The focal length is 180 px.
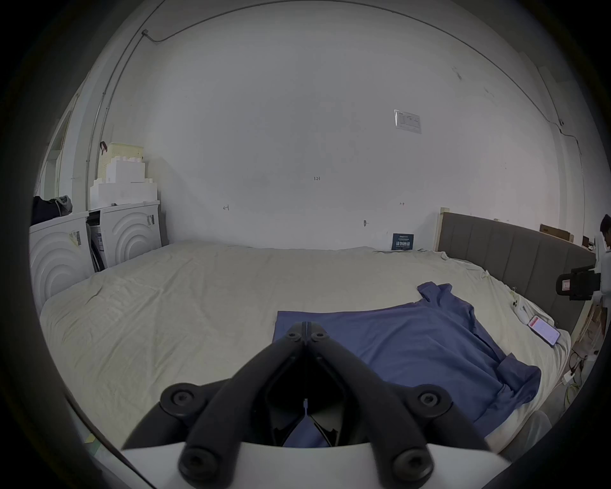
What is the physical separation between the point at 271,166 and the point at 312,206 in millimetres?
386

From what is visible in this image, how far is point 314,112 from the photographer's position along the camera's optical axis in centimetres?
101.6

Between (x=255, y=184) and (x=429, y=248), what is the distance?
4.543ft

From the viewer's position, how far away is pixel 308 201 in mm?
1170

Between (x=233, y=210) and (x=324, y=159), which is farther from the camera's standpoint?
(x=233, y=210)

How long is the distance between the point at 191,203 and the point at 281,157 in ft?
2.556

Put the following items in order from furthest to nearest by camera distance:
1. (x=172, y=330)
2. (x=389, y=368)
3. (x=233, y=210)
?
1. (x=233, y=210)
2. (x=172, y=330)
3. (x=389, y=368)

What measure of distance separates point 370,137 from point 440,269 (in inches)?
37.01

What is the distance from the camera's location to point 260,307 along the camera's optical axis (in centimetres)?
49.4

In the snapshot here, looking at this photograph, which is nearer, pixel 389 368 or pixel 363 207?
pixel 389 368

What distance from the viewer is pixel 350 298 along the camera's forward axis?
556 millimetres

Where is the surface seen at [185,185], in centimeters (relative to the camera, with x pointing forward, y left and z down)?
(116.8, 95.7, -47.4)

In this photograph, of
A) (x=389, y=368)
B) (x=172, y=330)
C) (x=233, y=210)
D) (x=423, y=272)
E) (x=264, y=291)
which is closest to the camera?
(x=389, y=368)

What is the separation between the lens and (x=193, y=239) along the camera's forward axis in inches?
49.97

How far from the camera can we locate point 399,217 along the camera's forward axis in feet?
3.828

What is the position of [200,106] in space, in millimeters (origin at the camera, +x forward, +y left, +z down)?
(1006, 848, -1116)

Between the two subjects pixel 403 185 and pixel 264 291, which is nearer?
pixel 264 291

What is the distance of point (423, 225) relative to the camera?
3.838ft

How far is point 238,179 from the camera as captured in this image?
115.0 cm

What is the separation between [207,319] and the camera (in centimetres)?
41.2

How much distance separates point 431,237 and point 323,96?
1.315m

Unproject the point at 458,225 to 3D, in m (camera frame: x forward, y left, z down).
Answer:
(0.862, -0.955, -0.124)

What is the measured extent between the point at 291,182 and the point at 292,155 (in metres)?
0.186
